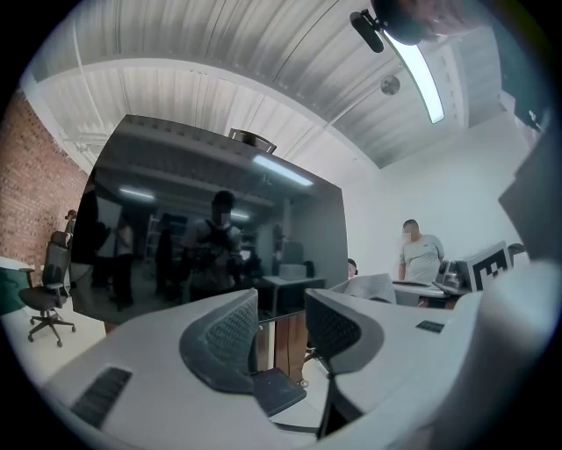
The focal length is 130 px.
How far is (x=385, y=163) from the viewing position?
6.896ft

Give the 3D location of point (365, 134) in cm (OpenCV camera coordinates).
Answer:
(135.1, -137.8, 165.2)

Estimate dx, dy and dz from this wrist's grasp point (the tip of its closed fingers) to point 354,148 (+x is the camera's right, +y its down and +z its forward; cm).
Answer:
(122.2, -128.2, 175.2)

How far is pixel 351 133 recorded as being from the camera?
1.675 m

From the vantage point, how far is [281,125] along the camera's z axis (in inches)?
68.60

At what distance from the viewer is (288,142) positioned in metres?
2.072

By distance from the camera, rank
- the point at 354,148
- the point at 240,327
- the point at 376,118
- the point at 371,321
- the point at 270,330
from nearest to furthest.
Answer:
the point at 371,321, the point at 240,327, the point at 270,330, the point at 376,118, the point at 354,148

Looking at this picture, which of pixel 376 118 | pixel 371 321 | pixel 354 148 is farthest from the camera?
pixel 354 148

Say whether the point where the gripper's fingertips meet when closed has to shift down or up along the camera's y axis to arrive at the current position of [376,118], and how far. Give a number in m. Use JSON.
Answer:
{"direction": "up", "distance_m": 1.522}

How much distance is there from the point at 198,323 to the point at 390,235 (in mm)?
2655

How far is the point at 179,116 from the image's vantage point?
4.561 feet

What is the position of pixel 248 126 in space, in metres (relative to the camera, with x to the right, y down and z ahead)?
(-0.481, -1.480, 1.752)

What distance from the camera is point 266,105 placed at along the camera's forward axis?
4.705 ft

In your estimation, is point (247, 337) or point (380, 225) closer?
point (247, 337)

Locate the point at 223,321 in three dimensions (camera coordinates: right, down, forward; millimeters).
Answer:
(-33, 59, 64)

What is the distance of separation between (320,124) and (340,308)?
6.578 ft

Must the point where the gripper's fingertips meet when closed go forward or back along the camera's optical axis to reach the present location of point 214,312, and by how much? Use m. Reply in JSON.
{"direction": "back", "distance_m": 0.044}

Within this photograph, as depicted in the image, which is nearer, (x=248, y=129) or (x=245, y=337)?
(x=245, y=337)

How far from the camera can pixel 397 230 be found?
5.834 feet

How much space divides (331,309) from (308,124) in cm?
225.8

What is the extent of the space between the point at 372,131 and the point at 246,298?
2.526 m

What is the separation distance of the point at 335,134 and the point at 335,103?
1.580 ft

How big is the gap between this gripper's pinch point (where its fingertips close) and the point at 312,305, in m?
0.027

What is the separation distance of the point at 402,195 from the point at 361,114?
1477 millimetres

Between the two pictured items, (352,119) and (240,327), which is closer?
(240,327)

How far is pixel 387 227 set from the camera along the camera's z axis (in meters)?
1.939

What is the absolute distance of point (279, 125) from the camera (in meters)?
1.743
